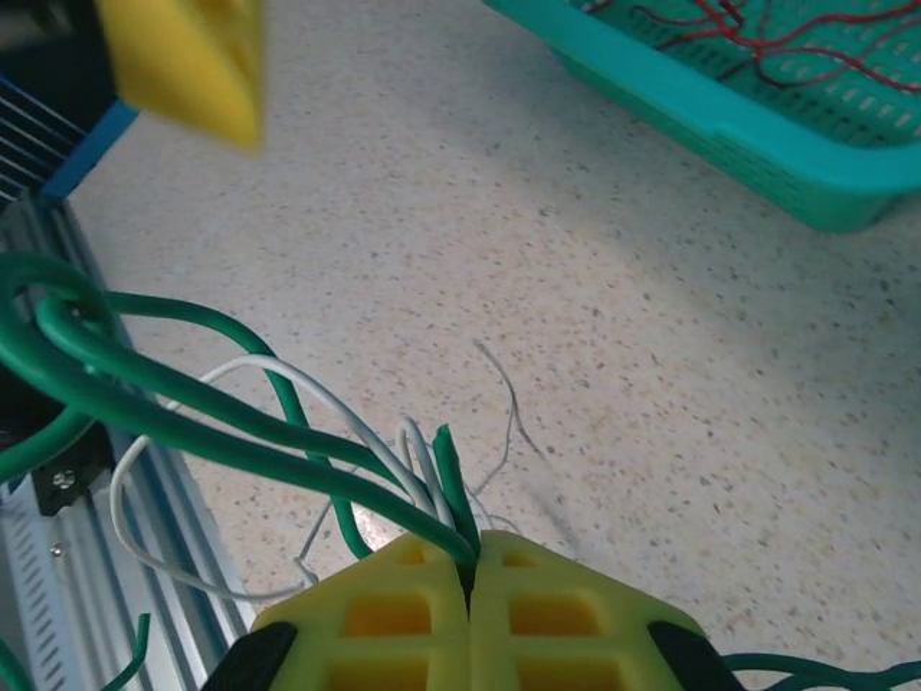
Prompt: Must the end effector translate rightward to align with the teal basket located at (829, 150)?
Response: Yes.

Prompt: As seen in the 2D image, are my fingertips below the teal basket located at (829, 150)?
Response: Yes.

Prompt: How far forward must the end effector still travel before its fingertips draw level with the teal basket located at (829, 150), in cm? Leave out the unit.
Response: 10.5

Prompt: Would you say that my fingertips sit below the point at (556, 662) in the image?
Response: No.

